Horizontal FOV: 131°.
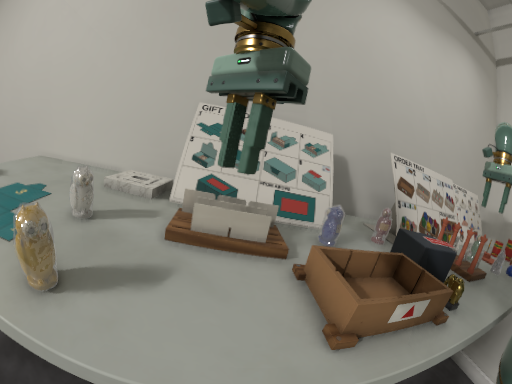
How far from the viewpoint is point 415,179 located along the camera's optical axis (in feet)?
2.084

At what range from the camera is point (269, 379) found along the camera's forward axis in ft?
0.452

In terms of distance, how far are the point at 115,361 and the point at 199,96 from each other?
0.712 meters

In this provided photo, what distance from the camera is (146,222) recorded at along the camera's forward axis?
1.226 ft

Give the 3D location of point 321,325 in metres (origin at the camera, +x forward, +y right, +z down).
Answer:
(0.216, 0.074, 0.151)

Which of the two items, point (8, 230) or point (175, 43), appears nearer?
point (8, 230)

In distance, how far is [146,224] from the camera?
366 millimetres

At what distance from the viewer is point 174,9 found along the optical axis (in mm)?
573

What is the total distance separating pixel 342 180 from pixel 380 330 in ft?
2.138

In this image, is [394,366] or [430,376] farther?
[430,376]

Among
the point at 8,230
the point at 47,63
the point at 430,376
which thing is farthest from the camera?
the point at 430,376

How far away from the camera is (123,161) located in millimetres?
681

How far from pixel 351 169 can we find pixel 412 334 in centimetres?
66.7

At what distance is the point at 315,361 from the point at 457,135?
130.1 centimetres

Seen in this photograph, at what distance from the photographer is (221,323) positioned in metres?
0.195

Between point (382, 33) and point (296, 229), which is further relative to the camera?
point (382, 33)

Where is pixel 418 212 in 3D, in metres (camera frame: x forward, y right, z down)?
(0.599, 0.532, 0.067)

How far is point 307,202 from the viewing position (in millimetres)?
579

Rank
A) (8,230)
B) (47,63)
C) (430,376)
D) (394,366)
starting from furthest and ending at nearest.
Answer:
(430,376) → (47,63) → (8,230) → (394,366)

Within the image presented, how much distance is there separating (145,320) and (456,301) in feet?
1.533

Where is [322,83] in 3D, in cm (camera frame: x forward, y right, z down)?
(70.2, 23.4, -38.2)

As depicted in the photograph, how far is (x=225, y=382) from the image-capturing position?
12.8 cm

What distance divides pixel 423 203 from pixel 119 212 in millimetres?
870
